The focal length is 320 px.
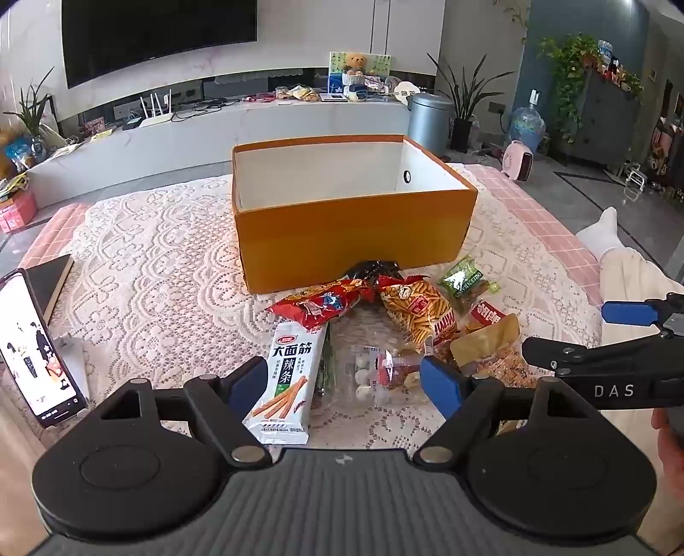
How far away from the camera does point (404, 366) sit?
0.26 meters

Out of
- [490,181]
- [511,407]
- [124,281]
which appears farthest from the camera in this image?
[490,181]

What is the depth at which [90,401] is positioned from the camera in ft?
0.81

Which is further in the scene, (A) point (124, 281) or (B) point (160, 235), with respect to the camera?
(B) point (160, 235)

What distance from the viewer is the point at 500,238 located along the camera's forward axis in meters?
0.50

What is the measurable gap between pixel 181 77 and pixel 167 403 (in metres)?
2.02

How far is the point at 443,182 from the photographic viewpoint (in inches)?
17.13

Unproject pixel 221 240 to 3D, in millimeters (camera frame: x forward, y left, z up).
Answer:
(453, 185, 70)

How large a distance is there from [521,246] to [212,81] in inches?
74.33

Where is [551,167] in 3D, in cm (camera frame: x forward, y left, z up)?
(207.2, -169.3, 97.9)

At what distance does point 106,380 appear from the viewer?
0.27 meters

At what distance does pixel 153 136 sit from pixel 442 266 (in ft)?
5.59

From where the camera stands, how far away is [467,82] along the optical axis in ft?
6.03

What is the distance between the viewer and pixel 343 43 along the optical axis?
1.51 metres

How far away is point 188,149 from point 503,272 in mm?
1695

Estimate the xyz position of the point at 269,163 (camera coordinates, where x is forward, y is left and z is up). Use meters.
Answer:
(0.468, 0.119, 0.195)

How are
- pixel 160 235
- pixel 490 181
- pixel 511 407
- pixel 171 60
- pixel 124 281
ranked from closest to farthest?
pixel 511 407
pixel 124 281
pixel 160 235
pixel 490 181
pixel 171 60

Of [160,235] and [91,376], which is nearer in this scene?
[91,376]

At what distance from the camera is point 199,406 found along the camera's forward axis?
7.7 centimetres

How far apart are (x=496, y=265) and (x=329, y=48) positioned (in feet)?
5.87

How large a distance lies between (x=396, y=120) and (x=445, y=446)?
1958mm

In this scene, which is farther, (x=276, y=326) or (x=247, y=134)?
(x=247, y=134)

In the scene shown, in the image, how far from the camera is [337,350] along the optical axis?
324mm
